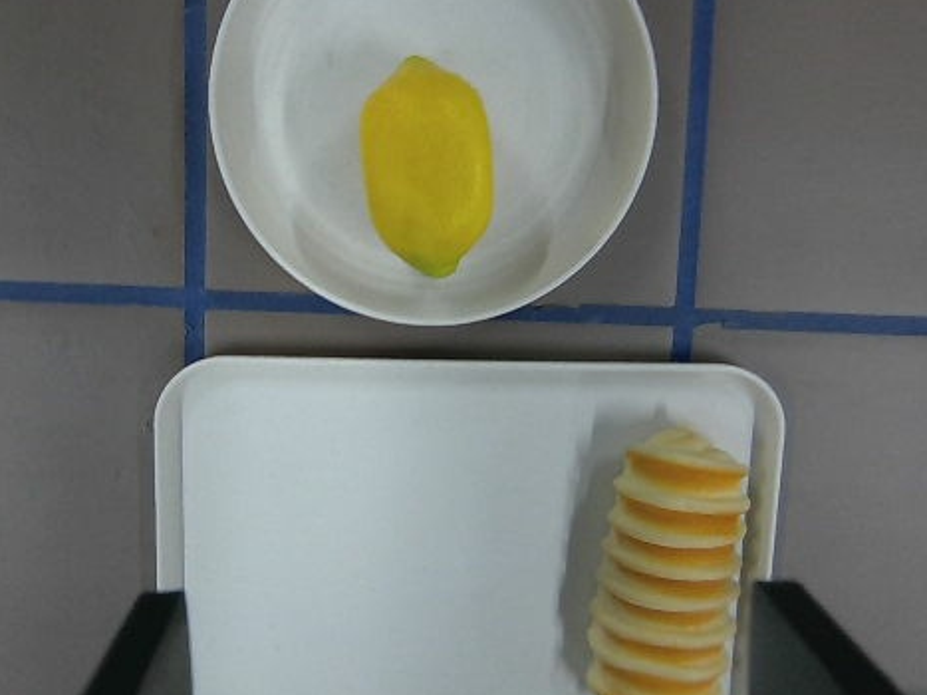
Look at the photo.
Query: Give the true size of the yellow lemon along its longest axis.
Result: Approximately 9.4 cm.
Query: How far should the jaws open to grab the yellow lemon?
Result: Best guess: 5.3 cm.
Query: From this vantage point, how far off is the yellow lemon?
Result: Close to 38.0 cm.
